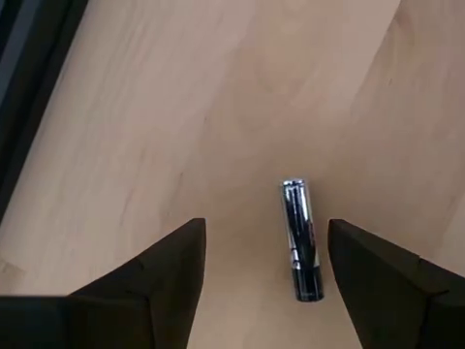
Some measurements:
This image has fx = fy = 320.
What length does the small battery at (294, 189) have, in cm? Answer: Approximately 4.2 centimeters.
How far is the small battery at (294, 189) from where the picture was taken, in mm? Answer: Approximately 107 millimeters.
